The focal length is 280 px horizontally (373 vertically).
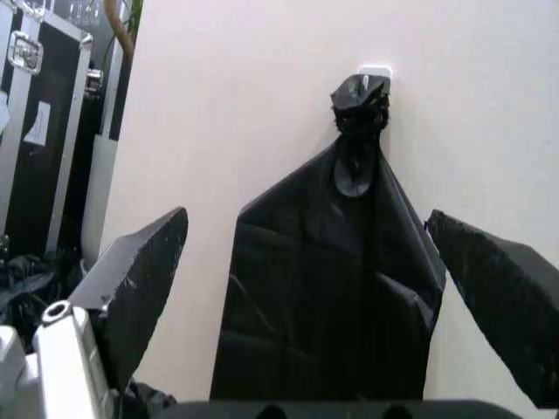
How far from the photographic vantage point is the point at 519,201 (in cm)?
31.2

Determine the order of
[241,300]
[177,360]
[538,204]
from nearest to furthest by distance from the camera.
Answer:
[538,204], [241,300], [177,360]

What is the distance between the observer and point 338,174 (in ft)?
1.28

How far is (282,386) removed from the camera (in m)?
0.39

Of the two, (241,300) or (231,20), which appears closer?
(241,300)

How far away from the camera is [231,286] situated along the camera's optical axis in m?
0.42

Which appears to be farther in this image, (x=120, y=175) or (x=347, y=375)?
(x=120, y=175)

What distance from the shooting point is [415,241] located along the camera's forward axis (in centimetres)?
31.1

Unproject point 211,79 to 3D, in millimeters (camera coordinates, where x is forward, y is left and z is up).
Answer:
(565, 129, 197)

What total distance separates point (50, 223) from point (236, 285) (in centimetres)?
96.4

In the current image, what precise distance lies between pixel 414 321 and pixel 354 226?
11.2cm

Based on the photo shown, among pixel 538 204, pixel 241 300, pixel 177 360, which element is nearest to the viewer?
pixel 538 204

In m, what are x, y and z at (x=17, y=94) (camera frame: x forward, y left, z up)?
(0.909, 0.836, 0.282)

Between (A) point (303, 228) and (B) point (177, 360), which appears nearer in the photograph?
(A) point (303, 228)

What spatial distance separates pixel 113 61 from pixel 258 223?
132.3 cm

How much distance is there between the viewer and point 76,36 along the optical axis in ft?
3.30

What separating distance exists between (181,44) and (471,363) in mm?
664

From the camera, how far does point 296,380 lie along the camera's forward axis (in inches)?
15.05

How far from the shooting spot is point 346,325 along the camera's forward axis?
356mm

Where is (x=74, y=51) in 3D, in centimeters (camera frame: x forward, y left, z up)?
(101.1, 72.7, 43.0)

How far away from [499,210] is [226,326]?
36.4cm

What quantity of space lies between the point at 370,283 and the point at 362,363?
71mm

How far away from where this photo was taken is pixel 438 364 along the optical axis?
0.34 meters
